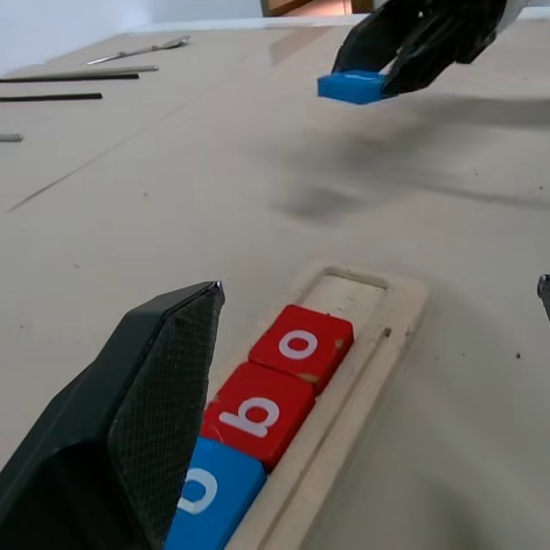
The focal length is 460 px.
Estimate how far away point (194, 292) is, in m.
0.09
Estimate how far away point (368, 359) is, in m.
0.17
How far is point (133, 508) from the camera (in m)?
0.06
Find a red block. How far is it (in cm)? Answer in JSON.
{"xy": [256, 412], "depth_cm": 15.1}
